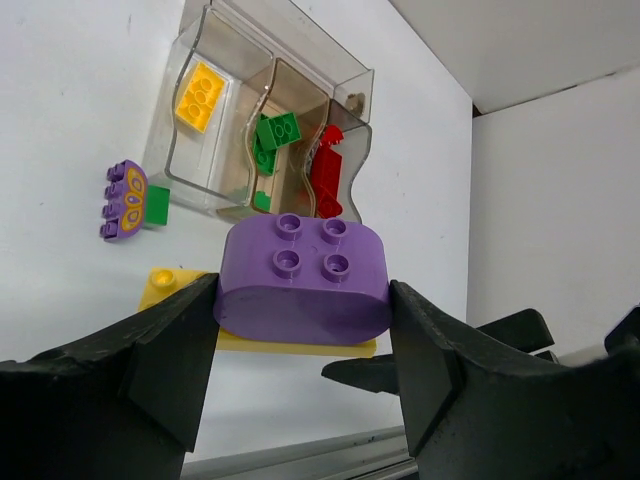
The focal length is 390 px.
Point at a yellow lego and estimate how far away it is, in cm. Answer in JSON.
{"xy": [198, 99], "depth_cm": 37.0}
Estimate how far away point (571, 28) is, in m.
0.679
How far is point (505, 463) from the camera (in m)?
0.061
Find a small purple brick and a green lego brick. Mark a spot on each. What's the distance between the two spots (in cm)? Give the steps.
Small purple brick: pixel (303, 280), depth ≈ 12.6 cm
Green lego brick: pixel (278, 130), depth ≈ 42.2 cm
Offset in the image plane ≈ 13.9 cm
Depth offset = 42.2 - 12.6 = 29.6 cm
Distance = √(offset in the image plane² + depth offset²) = √(13.9² + 29.6²) = 32.7 cm
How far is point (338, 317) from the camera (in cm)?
13.6
